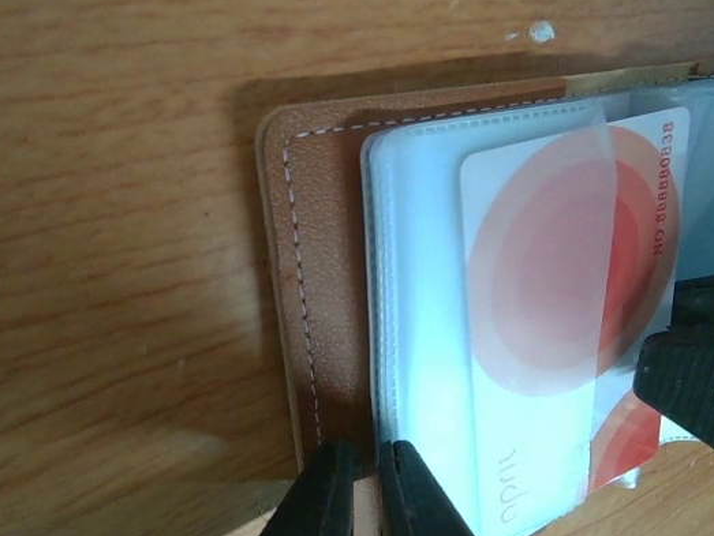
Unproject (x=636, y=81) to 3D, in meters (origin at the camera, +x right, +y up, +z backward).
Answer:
(0.058, 0.039, -0.111)

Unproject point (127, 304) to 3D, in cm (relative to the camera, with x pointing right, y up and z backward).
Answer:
(-3.1, -0.5, -7.2)

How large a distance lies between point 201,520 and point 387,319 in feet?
0.148

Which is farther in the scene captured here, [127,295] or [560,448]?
[560,448]

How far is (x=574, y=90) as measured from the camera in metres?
0.102

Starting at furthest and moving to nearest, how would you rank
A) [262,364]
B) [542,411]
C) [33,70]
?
1. [542,411]
2. [262,364]
3. [33,70]

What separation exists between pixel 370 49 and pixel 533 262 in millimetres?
46

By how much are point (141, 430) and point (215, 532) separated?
25mm

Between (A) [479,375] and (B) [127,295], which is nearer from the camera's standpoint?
(B) [127,295]

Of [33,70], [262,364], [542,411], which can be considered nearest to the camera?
[33,70]

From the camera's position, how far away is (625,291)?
109mm

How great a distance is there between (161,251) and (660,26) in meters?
0.114

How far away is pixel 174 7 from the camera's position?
0.067 meters

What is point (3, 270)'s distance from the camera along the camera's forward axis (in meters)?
0.064

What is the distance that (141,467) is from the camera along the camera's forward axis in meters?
0.079

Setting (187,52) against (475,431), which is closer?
(187,52)

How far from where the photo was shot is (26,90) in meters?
0.061

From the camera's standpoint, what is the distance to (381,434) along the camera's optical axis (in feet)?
0.305

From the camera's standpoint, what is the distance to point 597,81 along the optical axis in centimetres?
10.6

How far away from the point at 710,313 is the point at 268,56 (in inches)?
4.28

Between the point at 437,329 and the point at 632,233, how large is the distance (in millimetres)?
47

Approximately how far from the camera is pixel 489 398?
0.329 ft

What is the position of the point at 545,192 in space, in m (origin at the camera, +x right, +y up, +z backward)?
(0.033, 0.013, -0.093)
